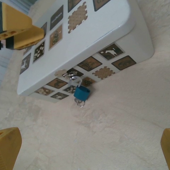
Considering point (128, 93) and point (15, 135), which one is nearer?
point (15, 135)

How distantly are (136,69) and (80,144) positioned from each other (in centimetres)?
15.2

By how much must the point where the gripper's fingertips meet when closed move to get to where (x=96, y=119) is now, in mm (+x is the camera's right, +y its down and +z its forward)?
(15, 24, 134)

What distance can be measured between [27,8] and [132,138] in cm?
87.4

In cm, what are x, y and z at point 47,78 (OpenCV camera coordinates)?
(-5.9, -1.0, 22.1)

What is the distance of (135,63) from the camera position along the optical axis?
0.208 metres

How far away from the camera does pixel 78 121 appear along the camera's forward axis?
0.255 meters

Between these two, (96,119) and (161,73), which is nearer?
(161,73)

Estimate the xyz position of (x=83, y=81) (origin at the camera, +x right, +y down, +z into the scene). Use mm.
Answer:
(-2, -6, 246)

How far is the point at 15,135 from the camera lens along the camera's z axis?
92 millimetres

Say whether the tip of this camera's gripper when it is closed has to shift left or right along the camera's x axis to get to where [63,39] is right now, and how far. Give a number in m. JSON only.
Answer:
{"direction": "left", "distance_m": 0.037}

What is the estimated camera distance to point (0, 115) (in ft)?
1.774

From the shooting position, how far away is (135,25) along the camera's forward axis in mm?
152

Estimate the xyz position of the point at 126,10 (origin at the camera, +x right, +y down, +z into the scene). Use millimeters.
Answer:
(44, -79, 143)

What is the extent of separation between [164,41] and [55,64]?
0.160 meters

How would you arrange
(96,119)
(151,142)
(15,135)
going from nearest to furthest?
(15,135)
(151,142)
(96,119)

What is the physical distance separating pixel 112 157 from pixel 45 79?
0.151 meters

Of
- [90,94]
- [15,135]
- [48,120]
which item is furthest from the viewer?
[48,120]

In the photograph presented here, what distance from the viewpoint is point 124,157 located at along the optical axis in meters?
0.179

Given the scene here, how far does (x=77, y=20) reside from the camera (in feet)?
0.661

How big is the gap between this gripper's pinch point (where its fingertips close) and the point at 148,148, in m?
0.108

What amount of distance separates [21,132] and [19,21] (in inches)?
11.96

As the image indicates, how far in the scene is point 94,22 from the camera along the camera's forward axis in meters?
0.172

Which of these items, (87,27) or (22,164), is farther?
(22,164)

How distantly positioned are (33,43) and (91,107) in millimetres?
171

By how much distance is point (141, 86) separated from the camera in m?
0.194

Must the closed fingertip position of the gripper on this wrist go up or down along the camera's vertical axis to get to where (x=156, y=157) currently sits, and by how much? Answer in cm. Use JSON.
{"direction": "down", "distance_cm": 4.9}
